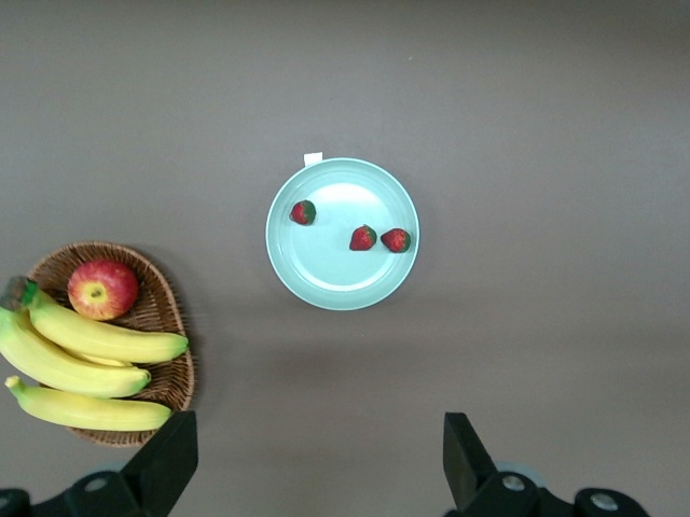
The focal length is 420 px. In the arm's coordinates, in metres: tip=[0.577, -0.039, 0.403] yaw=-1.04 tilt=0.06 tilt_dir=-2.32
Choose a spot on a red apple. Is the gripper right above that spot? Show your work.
Red apple: at (102, 290)
Where the gripper would land: (336, 267)
Gap right in the image ≈ -0.281 m
Gap up in the image ≈ -0.013 m
Image right, in the arm's axes = (cos(yaw), sin(yaw)) = (cos(-1.04), sin(-1.04)) = (0.506, -0.862)
Image up, in the arm's axes = (-sin(yaw), cos(yaw)) = (0.862, 0.506)
Move = gap right × image right + gap up × image up = -0.281 × (0.506, -0.862) + (-0.013) × (0.862, 0.506) = (-0.153, 0.236) m
New position = tip + move = (0.577, -0.039) + (-0.153, 0.236) = (0.424, 0.197) m
Distance to move = √((-0.153)² + 0.236²) = 0.281 m
Lined up (within 0.02 m)? 0.281 ≥ 0.02, so no
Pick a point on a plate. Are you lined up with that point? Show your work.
Plate: at (335, 275)
Where the gripper would land: (336, 267)
Gap right in the image ≈ 0.000 m
Gap up in the image ≈ -0.010 m
Image right, in the arm's axes = (cos(yaw), sin(yaw)) = (cos(-1.04), sin(-1.04)) = (0.506, -0.862)
Image up, in the arm's axes = (-sin(yaw), cos(yaw)) = (0.862, 0.506)
Move = gap right × image right + gap up × image up = 0.000 × (0.506, -0.862) + (-0.010) × (0.862, 0.506) = (-0.009, -0.005) m
New position = tip + move = (0.577, -0.039) + (-0.009, -0.005) = (0.568, -0.044) m
Distance to move = √((-0.009)² + (-0.005)²) = 0.010 m
Lined up (within 0.02 m)? 0.010 < 0.02, so yes
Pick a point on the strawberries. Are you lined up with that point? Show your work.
Strawberries: at (303, 212)
Where the gripper would land: (336, 267)
Gap right in the image ≈ -0.039 m
Gap up in the image ≈ 0.074 m
Image right, in the arm's axes = (cos(yaw), sin(yaw)) = (cos(-1.04), sin(-1.04)) = (0.506, -0.862)
Image up, in the arm's axes = (-sin(yaw), cos(yaw)) = (0.862, 0.506)
Move = gap right × image right + gap up × image up = -0.039 × (0.506, -0.862) + 0.074 × (0.862, 0.506) = (0.044, 0.071) m
New position = tip + move = (0.577, -0.039) + (0.044, 0.071) = (0.621, 0.032) m
Distance to move = √(0.044² + 0.071²) = 0.084 m
Lined up (within 0.02 m)? 0.084 ≥ 0.02, so no
